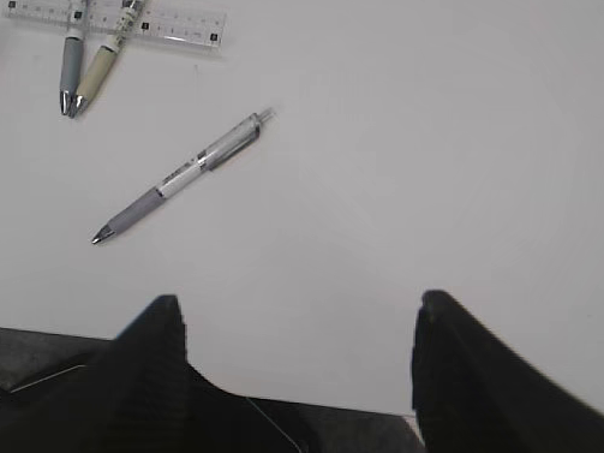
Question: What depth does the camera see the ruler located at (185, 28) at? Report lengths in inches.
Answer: about 16.1in

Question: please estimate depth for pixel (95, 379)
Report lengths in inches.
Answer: about 3.4in

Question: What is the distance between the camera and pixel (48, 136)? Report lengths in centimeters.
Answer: about 41.3cm

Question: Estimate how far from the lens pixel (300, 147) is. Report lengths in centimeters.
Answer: about 40.1cm

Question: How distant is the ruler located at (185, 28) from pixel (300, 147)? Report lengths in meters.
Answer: about 0.118m

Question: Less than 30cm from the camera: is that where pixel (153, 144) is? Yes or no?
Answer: no

